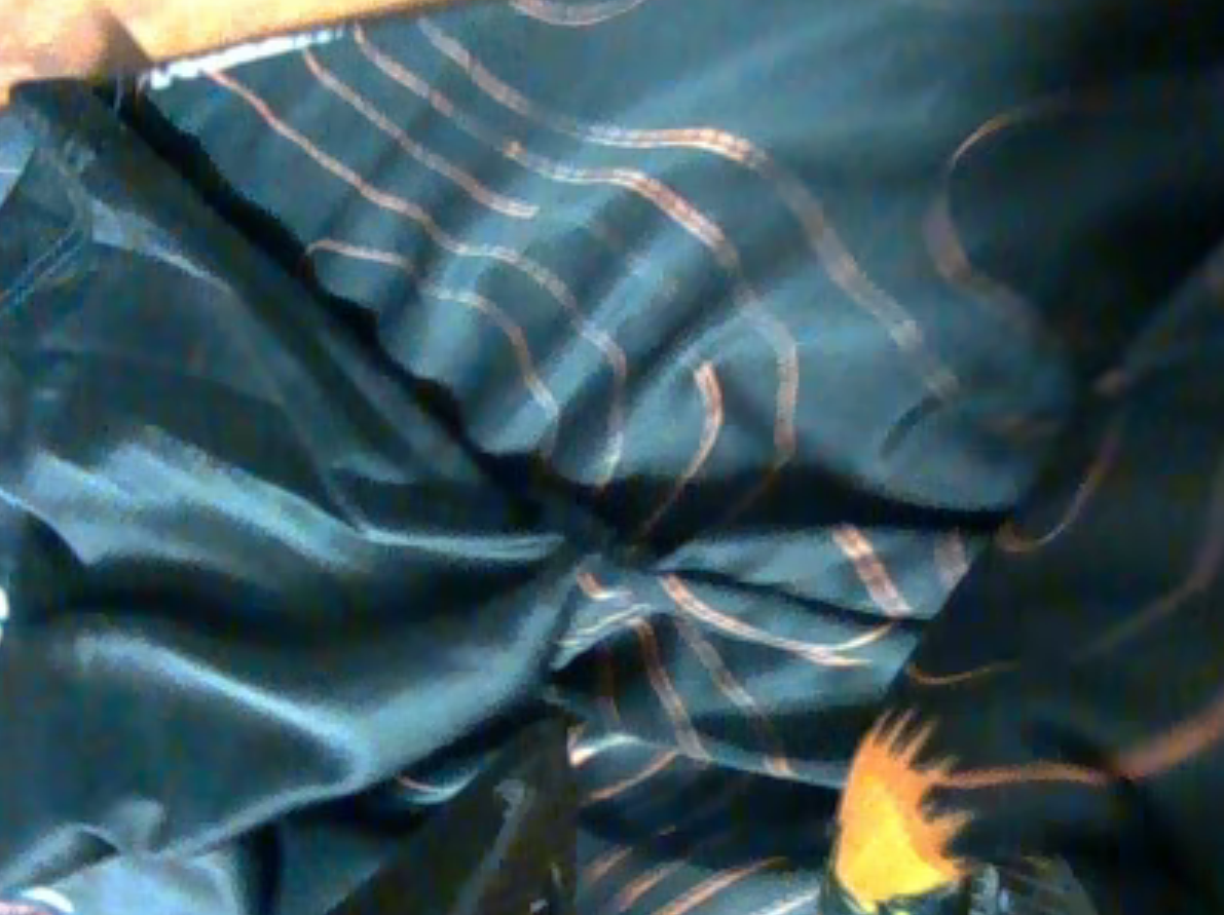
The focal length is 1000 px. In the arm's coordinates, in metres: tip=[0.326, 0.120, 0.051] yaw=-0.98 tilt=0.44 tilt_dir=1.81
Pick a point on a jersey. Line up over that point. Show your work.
Jersey: at (405, 439)
Going straight down, the gripper lands at: (927, 572)
Error right in the image ≈ -0.091 m
Error up in the image ≈ 0.010 m
Image right, in the arm's axes = (cos(yaw), sin(yaw)) = (cos(-0.98), sin(-0.98)) = (0.557, -0.830)
Image up, in the arm's axes = (-sin(yaw), cos(yaw)) = (0.830, 0.557)
Move = error right * image right + error up * image up = -0.091 * (0.557, -0.830) + 0.010 * (0.830, 0.557) = (-0.042, 0.081) m
Goal = tip + move = (0.326, 0.120) + (-0.042, 0.081) = (0.284, 0.201) m
Distance to move = sqrt((-0.042)^2 + 0.081^2) = 0.091 m
Lined up to begin with (within 0.02 m)? 0.091 >= 0.02, so no
